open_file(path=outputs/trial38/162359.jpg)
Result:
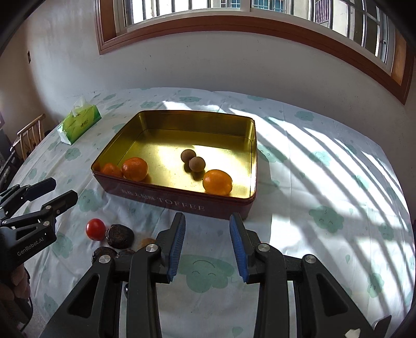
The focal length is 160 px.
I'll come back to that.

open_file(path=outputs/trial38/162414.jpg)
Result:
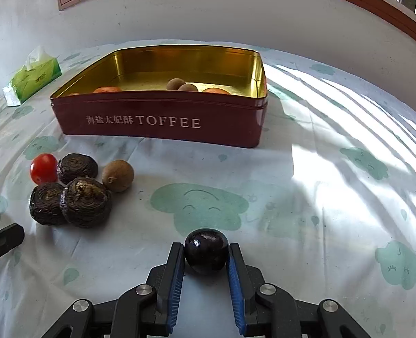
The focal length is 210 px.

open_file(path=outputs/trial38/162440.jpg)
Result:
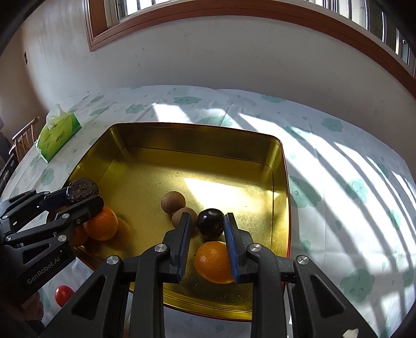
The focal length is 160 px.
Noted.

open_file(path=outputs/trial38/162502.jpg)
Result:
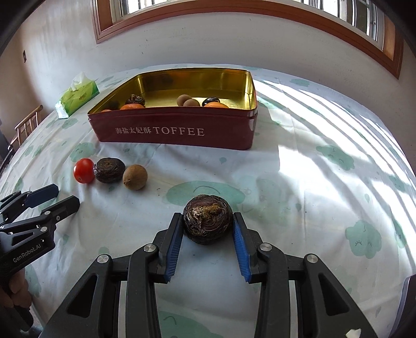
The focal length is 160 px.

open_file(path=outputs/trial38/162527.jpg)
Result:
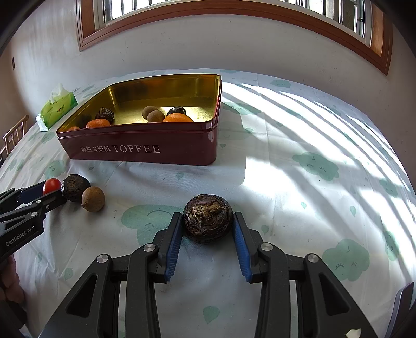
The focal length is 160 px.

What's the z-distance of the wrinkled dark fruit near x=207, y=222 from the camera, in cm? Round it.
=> 10
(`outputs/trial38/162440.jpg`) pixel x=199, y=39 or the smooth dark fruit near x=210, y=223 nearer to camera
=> smooth dark fruit near x=210, y=223
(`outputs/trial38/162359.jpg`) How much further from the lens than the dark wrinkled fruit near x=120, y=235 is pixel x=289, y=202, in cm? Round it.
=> 5
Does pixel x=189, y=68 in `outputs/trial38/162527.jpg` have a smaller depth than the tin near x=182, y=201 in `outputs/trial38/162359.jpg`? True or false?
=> False.
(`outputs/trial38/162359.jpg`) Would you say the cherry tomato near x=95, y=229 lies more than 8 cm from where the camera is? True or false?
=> True.
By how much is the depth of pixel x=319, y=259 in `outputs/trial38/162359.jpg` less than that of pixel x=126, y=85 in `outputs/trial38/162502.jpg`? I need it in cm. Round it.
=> 10
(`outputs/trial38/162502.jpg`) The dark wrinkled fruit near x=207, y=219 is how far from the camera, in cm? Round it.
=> 11
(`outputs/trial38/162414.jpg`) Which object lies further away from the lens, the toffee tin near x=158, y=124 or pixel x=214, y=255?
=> toffee tin near x=158, y=124
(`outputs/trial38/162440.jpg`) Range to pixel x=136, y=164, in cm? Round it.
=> 22
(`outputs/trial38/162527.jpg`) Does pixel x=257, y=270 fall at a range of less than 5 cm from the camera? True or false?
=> False.
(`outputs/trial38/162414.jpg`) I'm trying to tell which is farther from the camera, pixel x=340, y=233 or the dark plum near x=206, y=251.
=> pixel x=340, y=233
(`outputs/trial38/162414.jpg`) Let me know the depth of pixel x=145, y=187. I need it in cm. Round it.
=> 16
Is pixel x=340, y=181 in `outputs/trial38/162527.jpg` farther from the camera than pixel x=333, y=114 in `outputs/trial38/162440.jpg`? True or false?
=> False.
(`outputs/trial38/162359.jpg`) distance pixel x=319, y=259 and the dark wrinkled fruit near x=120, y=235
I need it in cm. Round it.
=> 26
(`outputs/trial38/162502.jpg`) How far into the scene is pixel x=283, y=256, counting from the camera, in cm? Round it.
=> 7
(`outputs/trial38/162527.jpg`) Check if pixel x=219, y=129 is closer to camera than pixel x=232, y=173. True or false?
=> False.
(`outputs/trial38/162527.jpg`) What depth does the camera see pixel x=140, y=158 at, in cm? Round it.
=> 17
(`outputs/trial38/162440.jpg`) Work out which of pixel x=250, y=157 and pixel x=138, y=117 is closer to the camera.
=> pixel x=250, y=157
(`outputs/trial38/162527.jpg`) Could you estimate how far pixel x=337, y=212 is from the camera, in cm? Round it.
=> 12
